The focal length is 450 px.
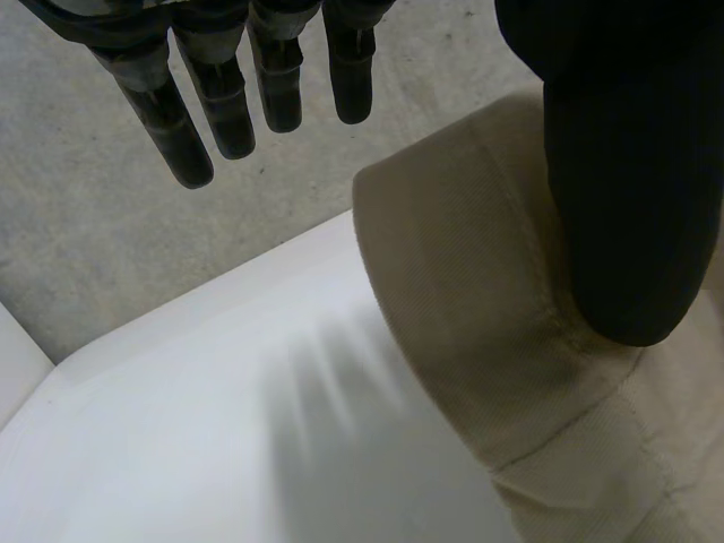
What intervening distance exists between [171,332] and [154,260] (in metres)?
0.160

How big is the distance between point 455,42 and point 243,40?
0.921 ft

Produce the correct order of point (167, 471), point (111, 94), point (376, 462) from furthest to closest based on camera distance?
1. point (111, 94)
2. point (167, 471)
3. point (376, 462)

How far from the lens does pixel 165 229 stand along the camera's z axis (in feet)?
1.891

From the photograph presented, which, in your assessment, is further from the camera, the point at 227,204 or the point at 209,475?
the point at 227,204

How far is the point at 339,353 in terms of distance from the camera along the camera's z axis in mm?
272

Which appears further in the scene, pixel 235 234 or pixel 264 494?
pixel 235 234

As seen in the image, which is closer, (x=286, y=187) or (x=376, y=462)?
(x=376, y=462)

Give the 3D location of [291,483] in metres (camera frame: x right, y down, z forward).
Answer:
(-0.031, 0.091, 0.193)

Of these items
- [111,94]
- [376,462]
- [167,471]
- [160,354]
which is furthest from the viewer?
[111,94]

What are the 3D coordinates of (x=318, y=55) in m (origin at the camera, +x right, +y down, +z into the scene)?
(-0.057, -0.280, 0.563)

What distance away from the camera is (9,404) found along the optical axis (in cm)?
47.2

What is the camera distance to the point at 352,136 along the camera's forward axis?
603mm

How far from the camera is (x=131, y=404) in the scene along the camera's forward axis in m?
0.340

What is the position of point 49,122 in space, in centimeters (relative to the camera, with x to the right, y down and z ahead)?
(-36.5, -17.8, 51.2)

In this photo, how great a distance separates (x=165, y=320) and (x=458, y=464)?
1.449ft

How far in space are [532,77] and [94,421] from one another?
68.0cm

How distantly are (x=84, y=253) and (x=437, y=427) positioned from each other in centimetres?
54.3

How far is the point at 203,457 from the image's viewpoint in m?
0.237

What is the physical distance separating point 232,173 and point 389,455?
48.0cm

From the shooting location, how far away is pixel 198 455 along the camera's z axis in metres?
0.241

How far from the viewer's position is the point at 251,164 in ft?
1.905

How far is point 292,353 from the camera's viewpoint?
0.299 m
